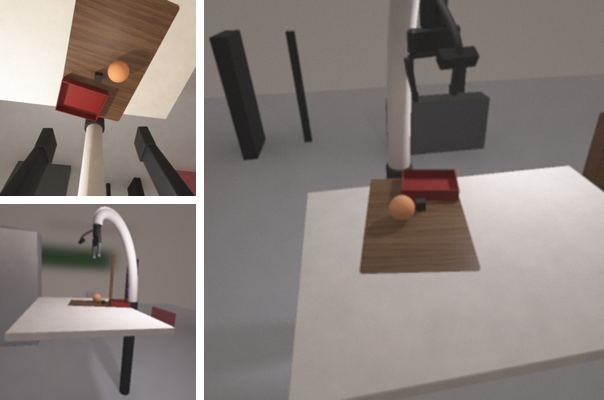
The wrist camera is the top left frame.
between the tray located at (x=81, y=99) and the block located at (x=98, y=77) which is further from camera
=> tray
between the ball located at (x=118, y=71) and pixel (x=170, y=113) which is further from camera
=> pixel (x=170, y=113)
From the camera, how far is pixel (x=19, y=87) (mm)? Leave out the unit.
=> 470
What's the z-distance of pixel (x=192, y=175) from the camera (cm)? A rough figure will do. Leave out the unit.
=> 214
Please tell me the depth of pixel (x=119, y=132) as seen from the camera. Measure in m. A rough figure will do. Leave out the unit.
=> 1.71
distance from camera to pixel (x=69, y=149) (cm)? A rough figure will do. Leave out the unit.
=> 193
